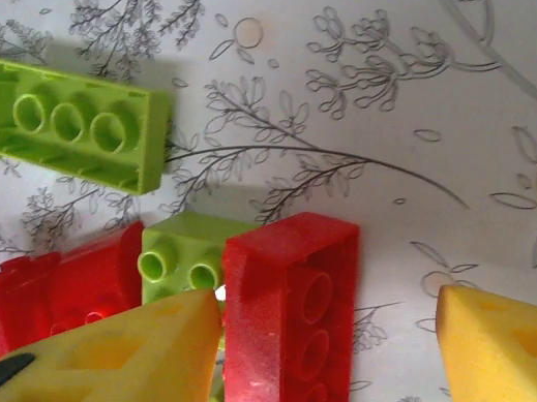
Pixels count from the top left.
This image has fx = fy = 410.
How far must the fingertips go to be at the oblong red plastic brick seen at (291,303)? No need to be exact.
1 centimeter
